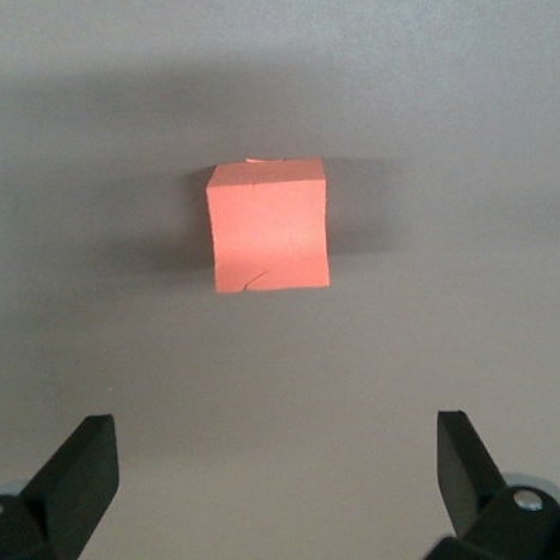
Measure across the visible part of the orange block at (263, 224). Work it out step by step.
Physical size: about 5.8 cm
Opposite edges: (212, 227), (325, 222)
Size in the image = sqrt((325 - 212)^2 + (227 - 222)^2) = 113 px
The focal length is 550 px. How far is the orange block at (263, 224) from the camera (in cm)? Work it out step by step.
Depth = focal length * physical size / size in the image = 550 * 5.8 / 113 = 28.2 cm
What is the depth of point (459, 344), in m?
0.369
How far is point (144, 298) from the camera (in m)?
0.349
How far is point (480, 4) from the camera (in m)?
0.305
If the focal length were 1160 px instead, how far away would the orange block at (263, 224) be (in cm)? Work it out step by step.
Depth = focal length * physical size / size in the image = 1160 * 5.8 / 113 = 59.5 cm
